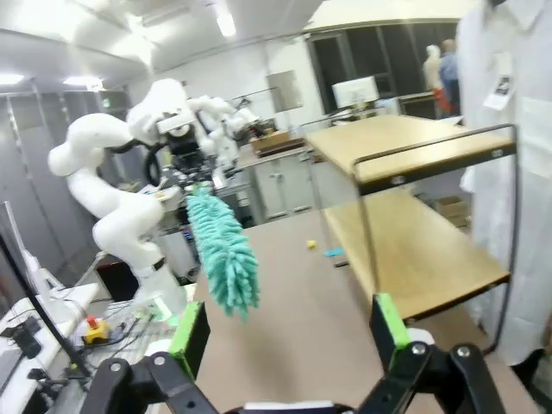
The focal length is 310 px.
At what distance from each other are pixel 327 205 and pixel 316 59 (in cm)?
365.2

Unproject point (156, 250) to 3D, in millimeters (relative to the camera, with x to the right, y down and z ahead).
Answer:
(-381, 117, 936)

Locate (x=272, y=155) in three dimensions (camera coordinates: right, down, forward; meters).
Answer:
(-0.032, -0.442, 2.344)

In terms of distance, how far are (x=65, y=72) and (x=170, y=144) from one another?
3.968 metres

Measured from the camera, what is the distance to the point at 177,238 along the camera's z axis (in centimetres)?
253.9

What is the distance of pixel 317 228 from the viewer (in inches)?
39.40

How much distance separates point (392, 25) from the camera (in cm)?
548.8

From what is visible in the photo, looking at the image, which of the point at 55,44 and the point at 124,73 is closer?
the point at 55,44

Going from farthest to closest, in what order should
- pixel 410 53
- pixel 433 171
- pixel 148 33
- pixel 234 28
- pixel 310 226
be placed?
pixel 410 53 → pixel 234 28 → pixel 148 33 → pixel 310 226 → pixel 433 171

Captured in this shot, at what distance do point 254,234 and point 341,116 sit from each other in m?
4.541

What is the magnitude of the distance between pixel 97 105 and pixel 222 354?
554.5cm

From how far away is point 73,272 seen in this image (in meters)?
3.617

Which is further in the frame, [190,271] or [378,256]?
[190,271]

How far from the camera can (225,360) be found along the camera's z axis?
0.568 metres

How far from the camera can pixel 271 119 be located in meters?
5.871

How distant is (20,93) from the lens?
8.977 feet

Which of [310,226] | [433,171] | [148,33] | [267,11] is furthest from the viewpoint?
[267,11]

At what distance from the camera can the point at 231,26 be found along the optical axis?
4.240m

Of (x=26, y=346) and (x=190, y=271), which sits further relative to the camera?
(x=190, y=271)

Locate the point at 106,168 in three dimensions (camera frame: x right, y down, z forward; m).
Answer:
(-2.953, -0.784, 4.819)

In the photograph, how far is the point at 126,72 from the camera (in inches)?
173.15

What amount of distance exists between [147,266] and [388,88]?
6.500 m

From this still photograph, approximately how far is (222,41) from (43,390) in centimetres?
557.5
